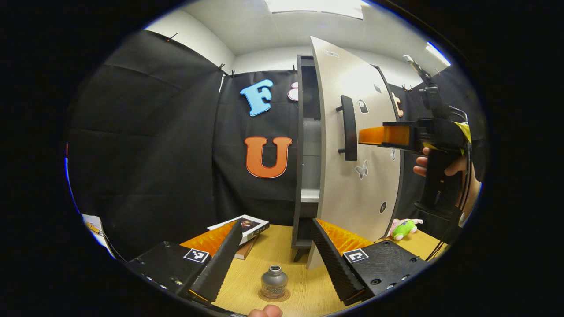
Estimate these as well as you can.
Question: So how far is the table located at 282,255 from the book located at 246,226 (cm)? Format: JSON
Answer: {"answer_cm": 21.2}

Question: Looking at this photo, what's the depth of the table located at 282,255 (cm)? Format: JSON
Answer: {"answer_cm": 46.8}

Question: Camera distance of the book located at 246,226 (cm)? Format: JSON
Answer: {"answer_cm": 53.9}

